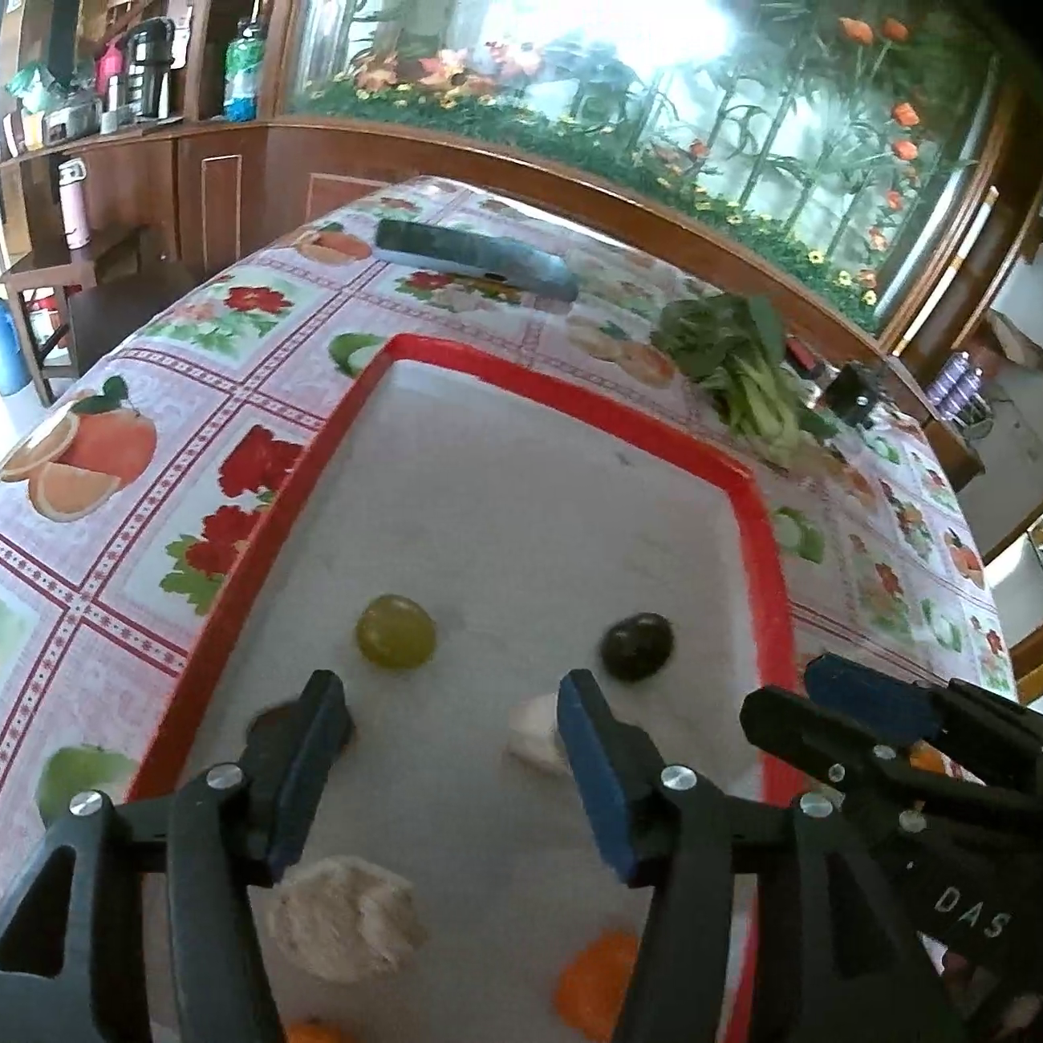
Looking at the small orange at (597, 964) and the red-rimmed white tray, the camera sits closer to the small orange.
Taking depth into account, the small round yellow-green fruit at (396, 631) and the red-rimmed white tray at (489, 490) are 9 cm apart.
